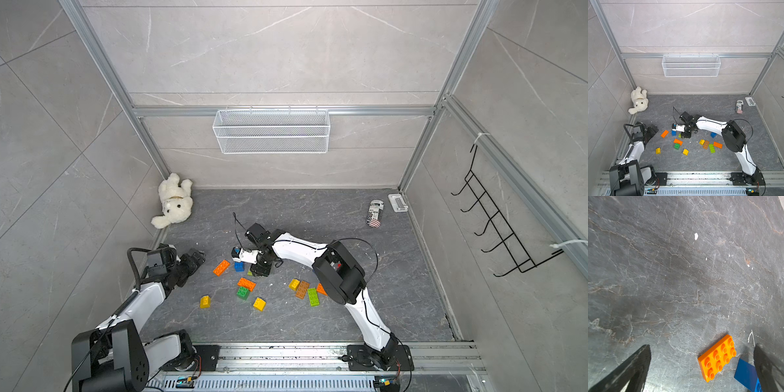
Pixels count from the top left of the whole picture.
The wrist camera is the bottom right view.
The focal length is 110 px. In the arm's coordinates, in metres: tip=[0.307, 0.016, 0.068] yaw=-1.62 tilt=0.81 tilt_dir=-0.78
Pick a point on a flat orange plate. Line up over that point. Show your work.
Flat orange plate: pixel (717, 358)
Going straight down, the gripper lands at: (677, 335)
Gap right in the picture ≈ 0.058 m
Gap up in the picture ≈ -0.037 m
Picture right, in the arm's axes = (cos(yaw), sin(yaw)) = (cos(-1.62), sin(-1.62)) = (-0.049, -0.999)
Picture up, in the arm's axes = (-sin(yaw), cos(yaw)) = (0.999, -0.049)
Move = gap right * picture right + gap up * picture up = 0.058 * (-0.049, -0.999) + (-0.037) * (0.999, -0.049) = (-0.040, -0.056) m
New position = tip + move = (0.307, 0.016) + (-0.040, -0.056) = (0.267, -0.040) m
Length of the move = sqrt((-0.040)^2 + (-0.056)^2) = 0.069 m
Lined up before moving (within 0.02 m)? 0.069 >= 0.02, so no
